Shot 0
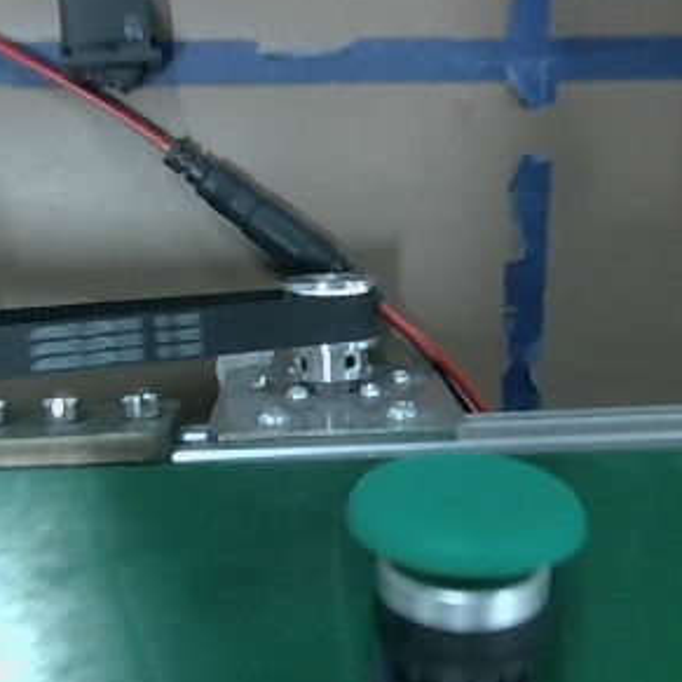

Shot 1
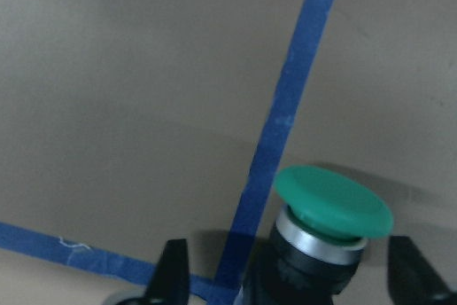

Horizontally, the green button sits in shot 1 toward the right.
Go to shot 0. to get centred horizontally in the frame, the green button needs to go left.
